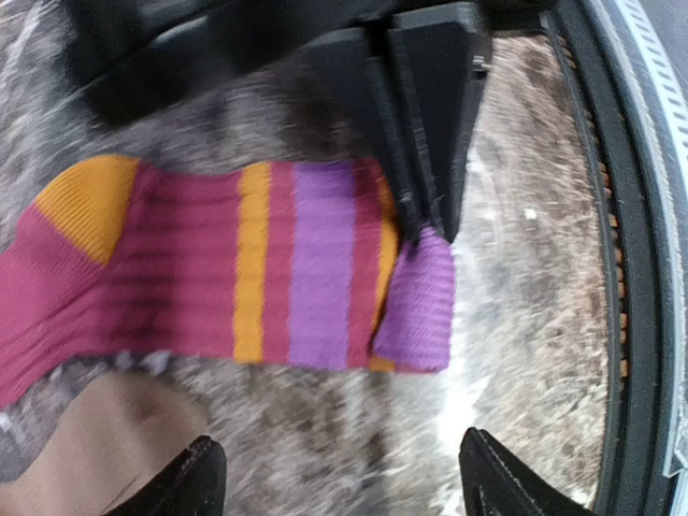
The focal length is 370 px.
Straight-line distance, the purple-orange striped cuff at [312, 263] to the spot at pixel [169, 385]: 2.9 inches.
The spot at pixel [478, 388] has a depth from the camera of 5.4 inches.
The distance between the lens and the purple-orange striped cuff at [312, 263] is 5.2 inches.
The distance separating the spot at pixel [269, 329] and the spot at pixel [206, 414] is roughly 1.7 inches.
